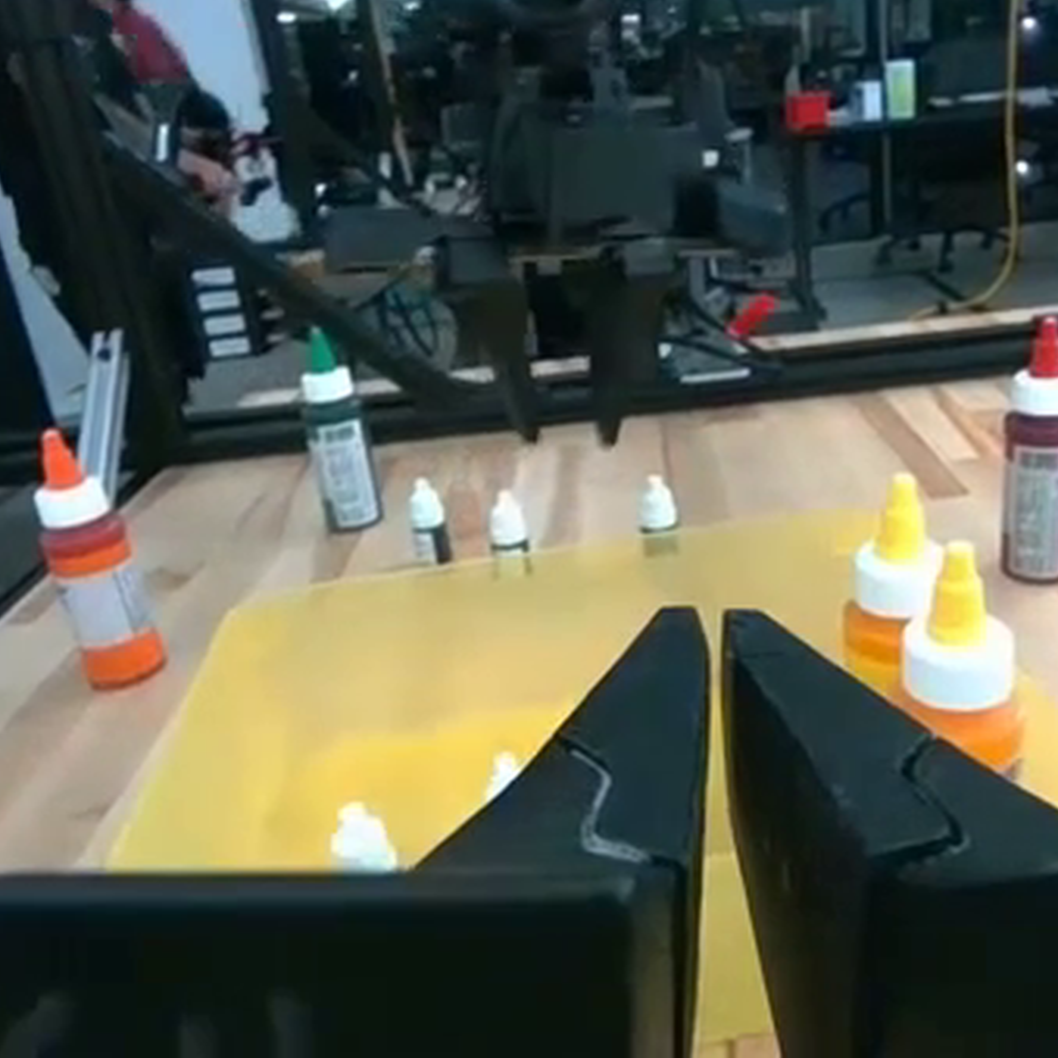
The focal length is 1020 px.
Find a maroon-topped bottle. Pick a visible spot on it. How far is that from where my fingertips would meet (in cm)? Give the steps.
Where the fingertips would meet: at (731, 667), depth ~ 10.9 cm
Maroon-topped bottle: at (1047, 454), depth ~ 44.6 cm
Ahead = object depth - fingertip depth = 44.6 - 10.9 = 33.7 cm
Right of the fingertips ~ 17.2 cm
Down from the fingertips ~ -3.6 cm
Straight-line distance = sqrt(ahead**2 + right**2 + down**2) = sqrt(33.7**2 + 17.2**2 + (-3.6)**2) = 38.0 cm
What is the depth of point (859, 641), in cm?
30.1
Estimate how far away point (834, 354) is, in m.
0.807
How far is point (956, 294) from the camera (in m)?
4.076
